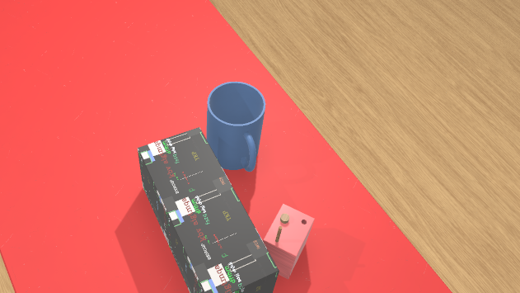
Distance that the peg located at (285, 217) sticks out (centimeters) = 0.6
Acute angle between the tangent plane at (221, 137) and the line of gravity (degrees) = 0
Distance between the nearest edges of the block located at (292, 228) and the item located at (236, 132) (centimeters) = 8.1
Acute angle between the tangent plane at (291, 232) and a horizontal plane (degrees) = 0
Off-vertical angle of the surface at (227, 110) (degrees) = 0
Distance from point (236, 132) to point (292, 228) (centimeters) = 16.2
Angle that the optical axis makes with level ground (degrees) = 54
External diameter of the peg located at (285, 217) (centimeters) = 1.2
